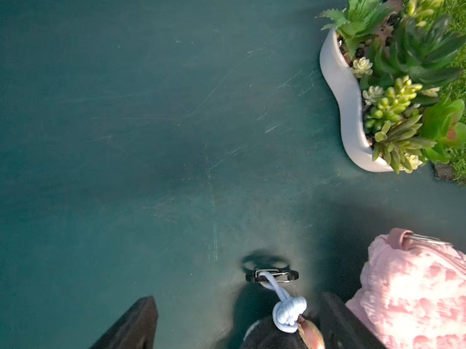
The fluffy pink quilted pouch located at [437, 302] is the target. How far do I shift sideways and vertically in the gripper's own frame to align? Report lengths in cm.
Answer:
In gripper coordinates, pointing the fingers straight at the fluffy pink quilted pouch located at [437, 302] calls for a shift of 14.2 cm right and 5.4 cm down.
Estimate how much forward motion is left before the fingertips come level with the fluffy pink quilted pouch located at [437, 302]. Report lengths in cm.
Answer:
3.4 cm or so.
